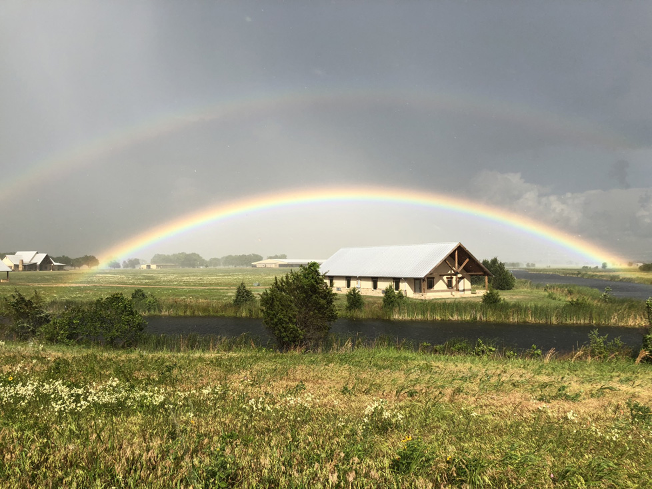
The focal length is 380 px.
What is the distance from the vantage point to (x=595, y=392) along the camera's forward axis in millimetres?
9219

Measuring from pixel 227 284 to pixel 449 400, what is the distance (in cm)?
7319

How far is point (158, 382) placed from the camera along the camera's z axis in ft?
27.3

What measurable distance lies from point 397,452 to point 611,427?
4095mm

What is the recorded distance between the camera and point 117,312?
18.2 m

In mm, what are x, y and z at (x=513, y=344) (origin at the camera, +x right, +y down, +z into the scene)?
(10839, 5777, 22266)

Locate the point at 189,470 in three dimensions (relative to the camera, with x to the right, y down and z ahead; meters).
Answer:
(-1.34, 2.21, 3.77)

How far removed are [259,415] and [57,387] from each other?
153 inches

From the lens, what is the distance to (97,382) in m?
8.09

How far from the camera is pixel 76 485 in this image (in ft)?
11.3

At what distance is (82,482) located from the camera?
11.5 feet

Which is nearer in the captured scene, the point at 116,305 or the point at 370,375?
the point at 370,375

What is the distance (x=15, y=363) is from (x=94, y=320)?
8770 millimetres

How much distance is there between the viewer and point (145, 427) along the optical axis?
498cm

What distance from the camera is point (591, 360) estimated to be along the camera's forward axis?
15250 millimetres

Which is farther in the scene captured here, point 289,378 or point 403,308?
point 403,308

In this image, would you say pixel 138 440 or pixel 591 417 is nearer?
pixel 138 440

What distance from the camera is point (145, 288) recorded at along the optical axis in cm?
6191

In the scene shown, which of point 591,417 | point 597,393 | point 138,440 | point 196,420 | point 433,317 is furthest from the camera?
point 433,317

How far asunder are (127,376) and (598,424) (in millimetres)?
9318

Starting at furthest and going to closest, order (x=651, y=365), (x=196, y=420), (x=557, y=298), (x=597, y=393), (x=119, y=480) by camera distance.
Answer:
(x=557, y=298)
(x=651, y=365)
(x=597, y=393)
(x=196, y=420)
(x=119, y=480)

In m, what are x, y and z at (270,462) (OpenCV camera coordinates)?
(-0.58, 2.26, 3.99)

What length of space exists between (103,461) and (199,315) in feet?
106
